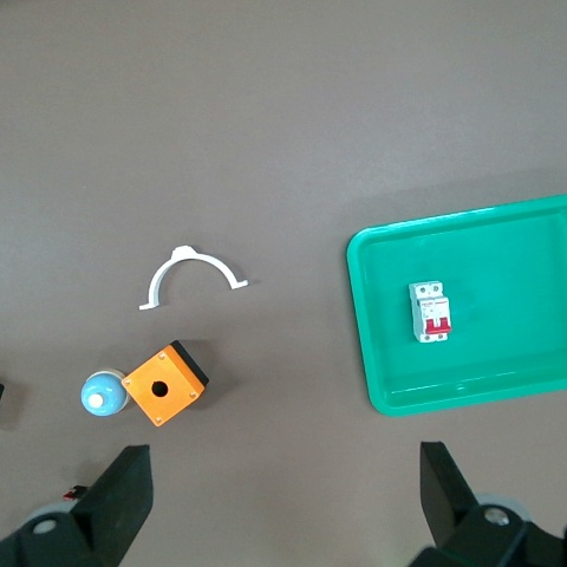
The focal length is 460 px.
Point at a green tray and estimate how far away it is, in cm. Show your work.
Location: (516, 266)
Edges: (466, 212), (497, 399)
Apparent size = sqrt((497 - 466)^2 + (399 - 212)^2) = 190 px
True size ≈ 26.1 cm
Depth = focal length * true size / apparent size = 460 * 26.1 / 190 = 63.2 cm
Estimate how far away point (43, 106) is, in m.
0.607
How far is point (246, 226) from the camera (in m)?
0.627
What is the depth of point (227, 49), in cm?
59.7
